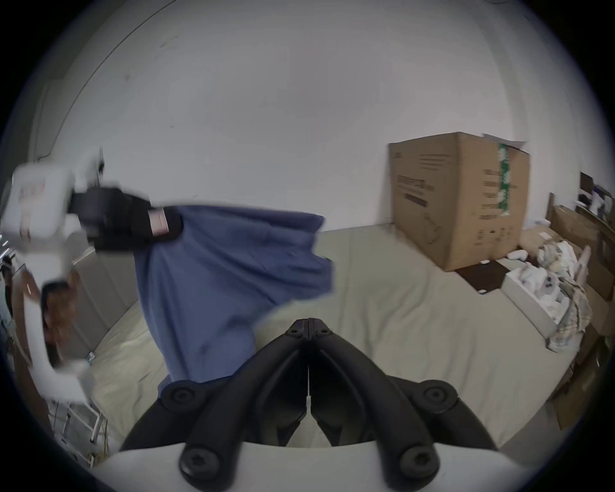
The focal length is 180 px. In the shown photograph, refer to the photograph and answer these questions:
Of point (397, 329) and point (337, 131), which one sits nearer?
point (397, 329)

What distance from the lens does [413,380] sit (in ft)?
0.872

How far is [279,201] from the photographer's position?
107.2cm

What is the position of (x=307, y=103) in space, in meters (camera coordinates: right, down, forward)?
(0.000, -0.805, 0.823)

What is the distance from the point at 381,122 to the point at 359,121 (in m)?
0.137

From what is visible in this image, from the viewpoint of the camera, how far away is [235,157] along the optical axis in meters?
0.960

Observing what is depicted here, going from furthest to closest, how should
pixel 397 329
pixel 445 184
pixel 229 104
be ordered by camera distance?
pixel 229 104, pixel 445 184, pixel 397 329

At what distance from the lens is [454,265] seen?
53.9cm

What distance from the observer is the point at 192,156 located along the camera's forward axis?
941 mm

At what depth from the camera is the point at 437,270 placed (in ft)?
1.872

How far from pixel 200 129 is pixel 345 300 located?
125.3 cm

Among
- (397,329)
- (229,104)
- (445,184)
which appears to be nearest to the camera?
(397,329)

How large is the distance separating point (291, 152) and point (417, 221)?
2.516ft

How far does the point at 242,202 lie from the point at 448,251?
3.627 feet

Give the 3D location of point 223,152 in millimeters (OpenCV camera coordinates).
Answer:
(-515, -575, 943)

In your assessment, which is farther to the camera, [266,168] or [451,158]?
[266,168]

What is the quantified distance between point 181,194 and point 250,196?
0.527 metres

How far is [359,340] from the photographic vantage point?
0.395 meters

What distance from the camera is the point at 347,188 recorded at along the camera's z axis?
3.370ft

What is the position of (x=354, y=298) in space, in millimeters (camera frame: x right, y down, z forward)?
(146, 162, 540)

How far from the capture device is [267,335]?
0.455 m

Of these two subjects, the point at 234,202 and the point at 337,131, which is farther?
the point at 234,202

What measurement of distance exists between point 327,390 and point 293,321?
0.451 metres
